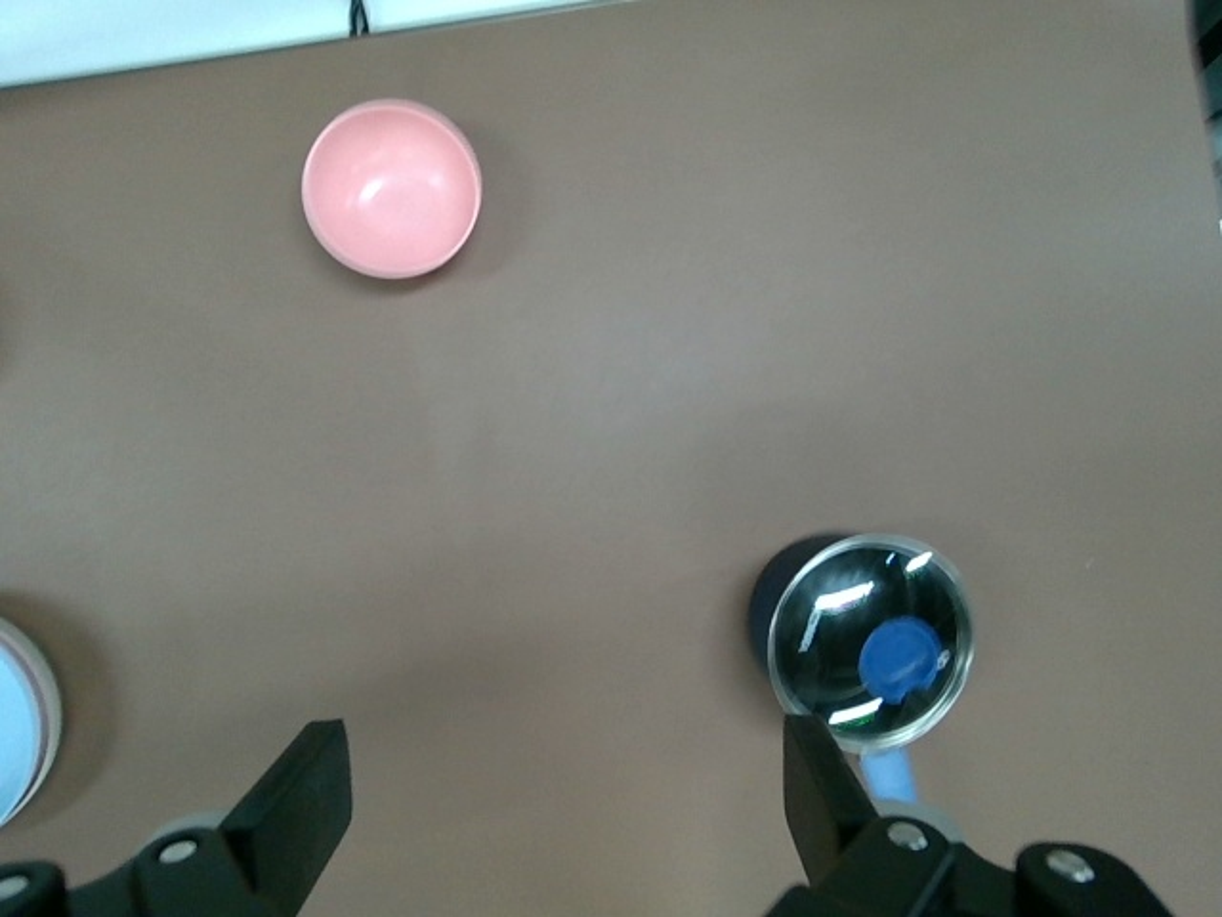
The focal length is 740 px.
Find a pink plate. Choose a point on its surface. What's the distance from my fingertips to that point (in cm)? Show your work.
Where the fingertips would meet: pixel (567, 730), depth ~ 16.4 cm
Pink plate: pixel (392, 170), depth ~ 60.2 cm
Forward = object depth - fingertip depth = 60.2 - 16.4 = 43.8 cm
Right of the fingertips ~ -17.2 cm
Down from the fingertips ~ -29.8 cm
Total distance = sqrt(forward**2 + right**2 + down**2) = sqrt(43.8**2 + (-17.2)**2 + (-29.8)**2) = 55.7 cm
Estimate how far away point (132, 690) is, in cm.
61.5
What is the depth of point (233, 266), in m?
0.61
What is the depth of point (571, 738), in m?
0.65
